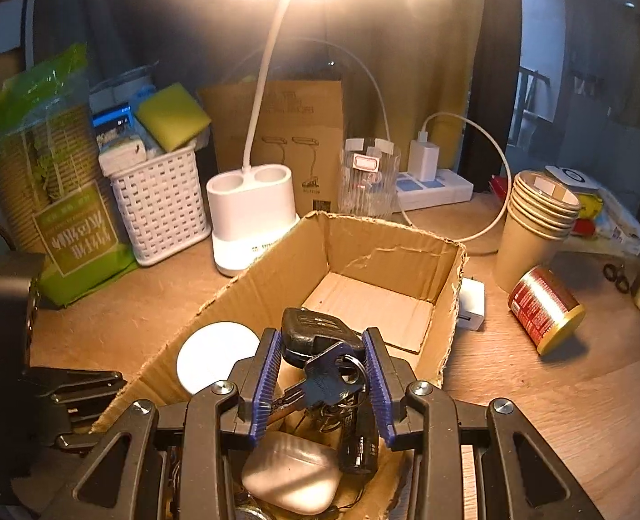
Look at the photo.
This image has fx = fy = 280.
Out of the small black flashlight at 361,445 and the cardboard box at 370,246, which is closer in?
The small black flashlight

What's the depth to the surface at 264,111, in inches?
10.3 inches

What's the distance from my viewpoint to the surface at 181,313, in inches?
9.2 inches

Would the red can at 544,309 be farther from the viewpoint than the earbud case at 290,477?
Yep

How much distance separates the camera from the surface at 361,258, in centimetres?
24.4 centimetres

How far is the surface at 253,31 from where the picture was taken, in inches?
11.2 inches

